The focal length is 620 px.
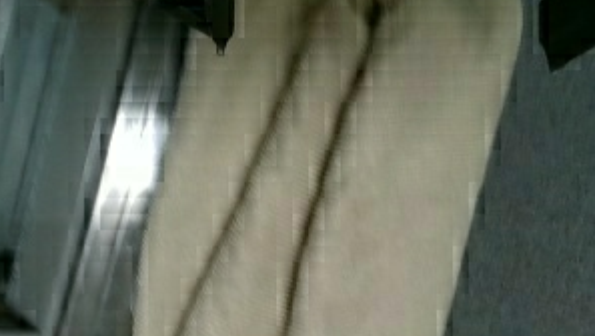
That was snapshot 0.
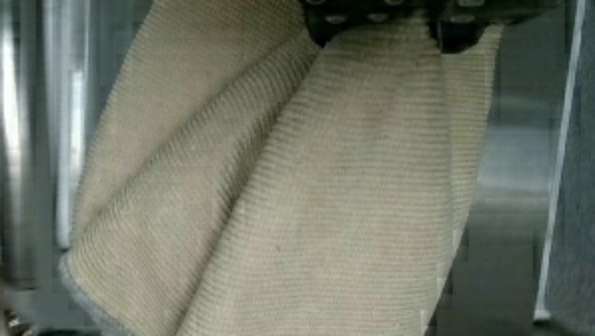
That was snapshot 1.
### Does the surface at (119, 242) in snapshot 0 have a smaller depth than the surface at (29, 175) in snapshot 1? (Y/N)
N

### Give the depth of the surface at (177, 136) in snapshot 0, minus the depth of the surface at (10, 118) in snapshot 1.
3.2 centimetres

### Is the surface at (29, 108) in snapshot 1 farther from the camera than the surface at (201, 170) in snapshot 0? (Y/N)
N

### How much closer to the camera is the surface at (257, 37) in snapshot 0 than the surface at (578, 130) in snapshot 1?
33.9 centimetres

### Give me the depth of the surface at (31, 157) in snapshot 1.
19.5 centimetres

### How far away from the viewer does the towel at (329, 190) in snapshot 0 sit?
21.0 centimetres

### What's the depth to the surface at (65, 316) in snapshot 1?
20.9 centimetres

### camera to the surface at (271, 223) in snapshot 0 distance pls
21.6 centimetres

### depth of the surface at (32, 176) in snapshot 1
19.6 centimetres

